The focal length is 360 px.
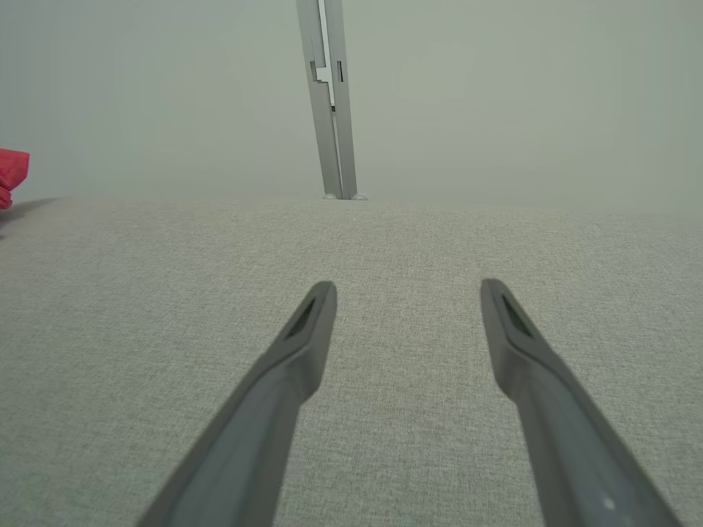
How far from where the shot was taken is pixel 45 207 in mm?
524

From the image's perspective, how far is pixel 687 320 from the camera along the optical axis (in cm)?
23.2

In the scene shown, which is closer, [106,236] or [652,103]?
[106,236]

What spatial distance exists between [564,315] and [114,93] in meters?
0.937

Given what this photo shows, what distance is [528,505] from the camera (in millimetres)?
156

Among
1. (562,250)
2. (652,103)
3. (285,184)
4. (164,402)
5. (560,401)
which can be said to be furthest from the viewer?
(285,184)

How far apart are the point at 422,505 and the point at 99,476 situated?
164mm

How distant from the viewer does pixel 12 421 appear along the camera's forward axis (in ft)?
0.742

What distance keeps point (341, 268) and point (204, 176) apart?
26.18 inches

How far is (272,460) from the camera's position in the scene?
6.7 centimetres

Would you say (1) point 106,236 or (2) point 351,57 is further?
(2) point 351,57

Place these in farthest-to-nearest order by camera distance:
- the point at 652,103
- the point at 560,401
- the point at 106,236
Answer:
the point at 652,103
the point at 106,236
the point at 560,401

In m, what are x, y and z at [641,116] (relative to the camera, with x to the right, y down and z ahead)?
(0.533, -0.273, 0.596)

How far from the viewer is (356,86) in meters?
0.684

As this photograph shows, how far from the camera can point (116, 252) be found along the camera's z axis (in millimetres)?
377

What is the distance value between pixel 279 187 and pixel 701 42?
83.7cm

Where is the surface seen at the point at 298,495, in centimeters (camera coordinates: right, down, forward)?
(-2.5, 11.0, 17.4)

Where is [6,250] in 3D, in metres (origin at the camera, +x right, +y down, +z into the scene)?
(-0.364, -0.014, 0.409)

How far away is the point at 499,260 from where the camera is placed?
31.0 cm

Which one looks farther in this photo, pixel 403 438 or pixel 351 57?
pixel 351 57

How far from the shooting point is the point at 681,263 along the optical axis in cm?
29.0

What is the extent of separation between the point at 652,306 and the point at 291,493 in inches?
10.90

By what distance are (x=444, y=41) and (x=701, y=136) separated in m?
0.517
